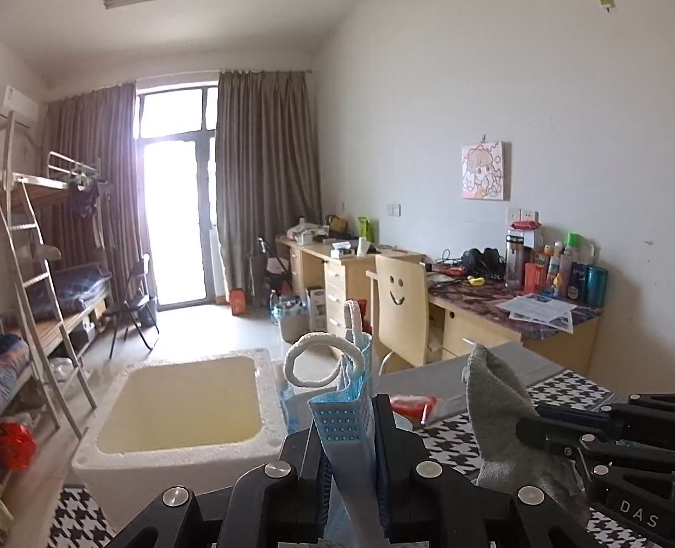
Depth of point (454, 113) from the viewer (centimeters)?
roughly 167 cm
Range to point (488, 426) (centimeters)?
roughly 17 cm
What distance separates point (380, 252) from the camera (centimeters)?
roughly 223 cm
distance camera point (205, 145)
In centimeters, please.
roughly 344 cm
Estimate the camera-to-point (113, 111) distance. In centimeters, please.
roughly 278 cm
